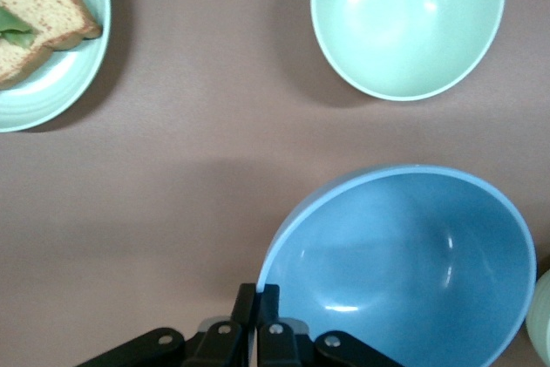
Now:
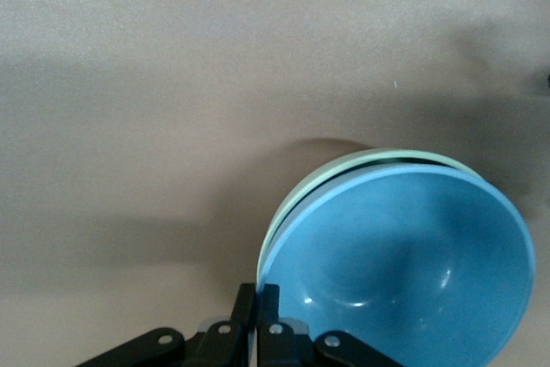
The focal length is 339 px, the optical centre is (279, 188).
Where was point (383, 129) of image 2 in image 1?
out of view
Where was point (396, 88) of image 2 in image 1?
out of view
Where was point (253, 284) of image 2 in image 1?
on the gripper
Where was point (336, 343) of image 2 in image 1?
on the gripper
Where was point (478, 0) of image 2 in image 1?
out of view
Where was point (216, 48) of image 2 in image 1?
hidden
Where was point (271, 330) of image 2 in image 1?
on the gripper
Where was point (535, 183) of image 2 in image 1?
out of view
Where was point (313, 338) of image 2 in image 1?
moved
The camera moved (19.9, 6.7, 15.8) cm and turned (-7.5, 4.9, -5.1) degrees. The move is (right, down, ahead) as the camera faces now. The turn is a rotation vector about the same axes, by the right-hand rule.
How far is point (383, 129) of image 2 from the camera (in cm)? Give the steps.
Same point in image 1: out of view, so can't triangulate
Estimated depth ≈ 20.3 cm
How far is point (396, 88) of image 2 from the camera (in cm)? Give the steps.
Same point in image 1: out of view, so can't triangulate
Estimated depth ≈ 19.6 cm
